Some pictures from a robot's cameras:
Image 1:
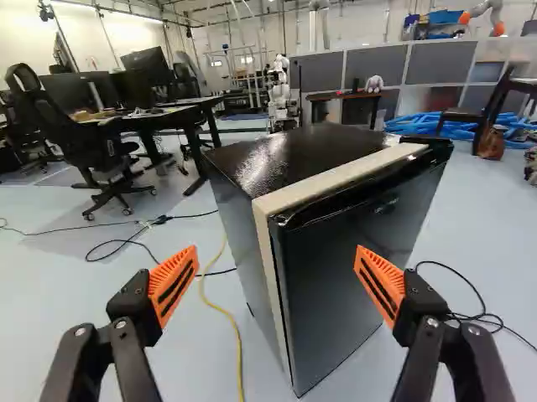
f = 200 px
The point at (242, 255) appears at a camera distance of 0.58 meters.
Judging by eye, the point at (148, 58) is 2.01 meters from the camera.
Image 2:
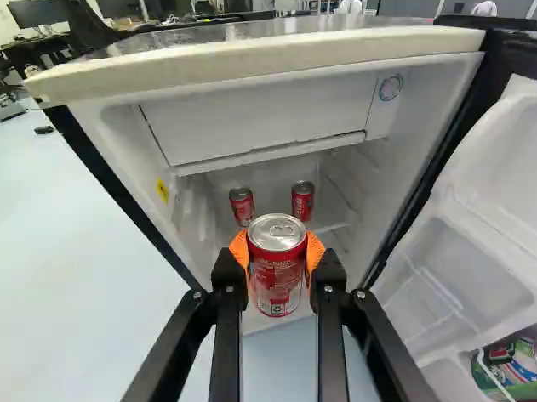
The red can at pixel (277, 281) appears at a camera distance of 0.14 meters.
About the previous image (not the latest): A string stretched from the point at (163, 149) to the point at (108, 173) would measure 2.03 meters.
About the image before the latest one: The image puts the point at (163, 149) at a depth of 3.61 meters.
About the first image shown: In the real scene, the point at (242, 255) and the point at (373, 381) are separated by 0.69 meters, point to point.
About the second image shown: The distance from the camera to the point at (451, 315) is 0.28 meters.
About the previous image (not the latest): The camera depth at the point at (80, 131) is 1.46 meters.
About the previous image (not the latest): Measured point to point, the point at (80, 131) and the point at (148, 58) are 1.12 meters apart.
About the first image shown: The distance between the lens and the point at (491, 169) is 2.01 meters.
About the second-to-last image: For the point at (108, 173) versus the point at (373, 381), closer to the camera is the point at (373, 381).
